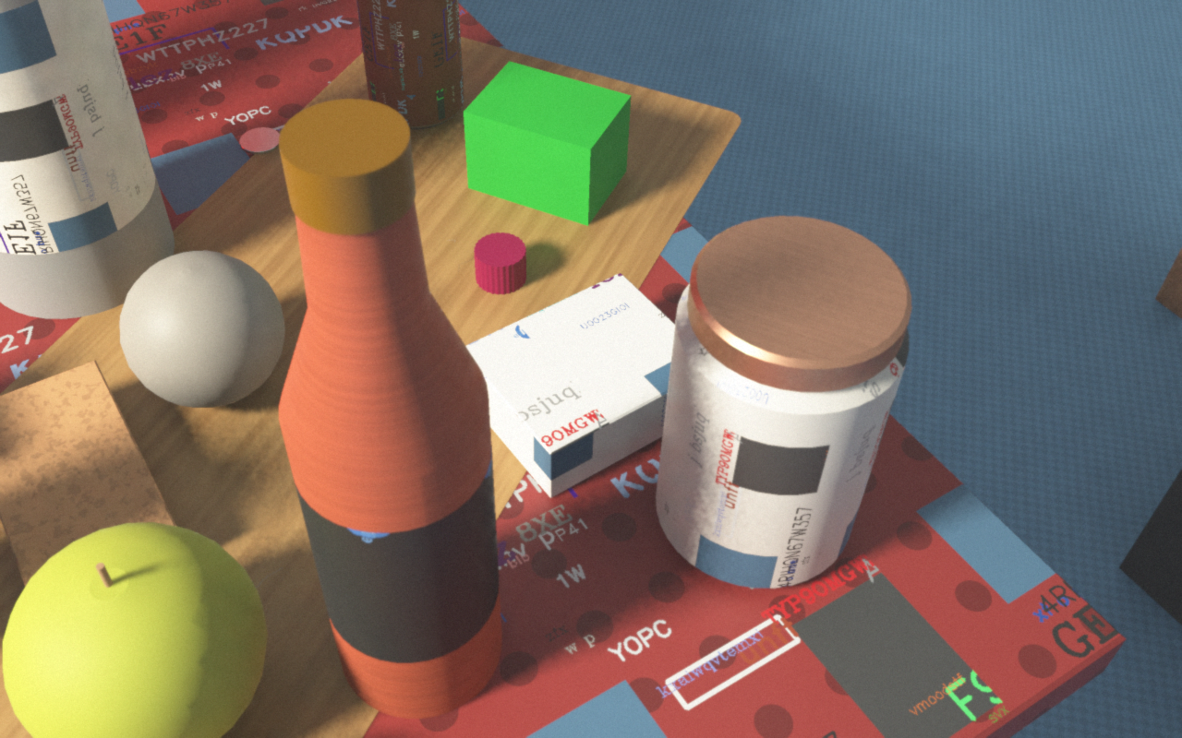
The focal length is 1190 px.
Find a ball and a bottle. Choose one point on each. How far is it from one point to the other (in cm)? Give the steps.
Ball: pixel (201, 329), depth ~ 47.4 cm
Bottle: pixel (387, 425), depth ~ 31.6 cm
Gap in the image plane ~ 10.5 cm
Depth gap = 47.4 - 31.6 = 15.8 cm
Distance = sqrt(gap in the image plane**2 + depth gap**2) = sqrt(10.5**2 + 15.8**2) = 19.0 cm
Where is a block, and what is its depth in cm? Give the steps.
Location: (547, 142)
Edge pixels: (463, 119), (626, 165)
Span in the image = sqrt((626 - 463)**2 + (165 - 119)**2) = 169 px
Real span ~ 8.9 cm
Distance from the camera = focal length * real span / span in the image = 1190 * 8.9 / 169 = 62.7 cm
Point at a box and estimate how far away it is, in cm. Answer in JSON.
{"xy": [68, 467], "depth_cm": 46.9}
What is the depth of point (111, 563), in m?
0.377
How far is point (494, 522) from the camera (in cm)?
38.4
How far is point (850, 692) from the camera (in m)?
0.437
